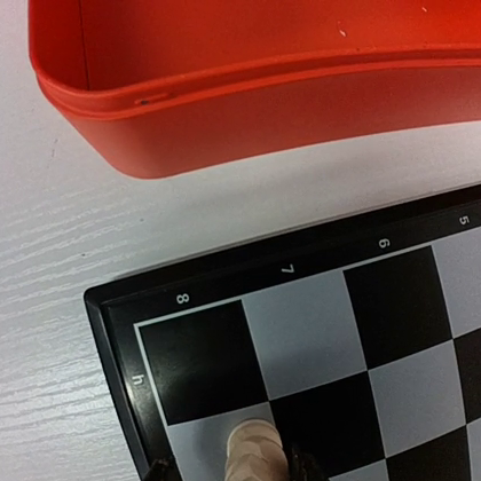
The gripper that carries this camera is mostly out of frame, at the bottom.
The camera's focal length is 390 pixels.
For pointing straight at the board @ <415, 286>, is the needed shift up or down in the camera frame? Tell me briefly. Head up to aim at the board @ <415, 286>.
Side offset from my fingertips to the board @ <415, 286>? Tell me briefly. 0.058 metres to the right, more or less.
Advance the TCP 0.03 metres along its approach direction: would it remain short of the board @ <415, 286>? yes
